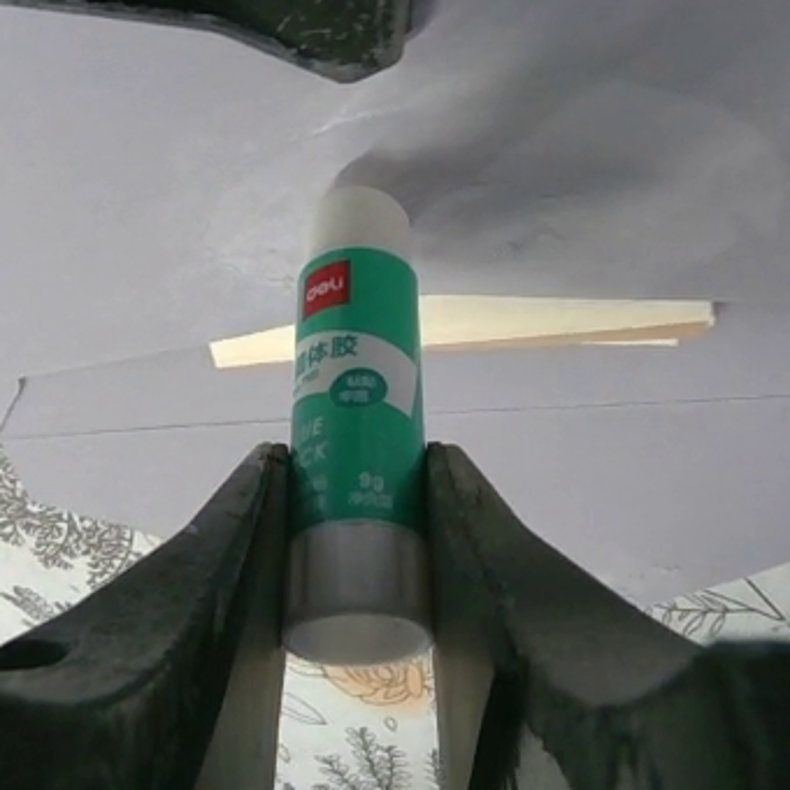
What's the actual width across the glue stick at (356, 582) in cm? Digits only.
1.8
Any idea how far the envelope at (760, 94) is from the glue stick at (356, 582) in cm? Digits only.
9.7
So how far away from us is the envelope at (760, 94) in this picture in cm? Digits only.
15.4
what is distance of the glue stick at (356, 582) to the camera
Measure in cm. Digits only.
12.3
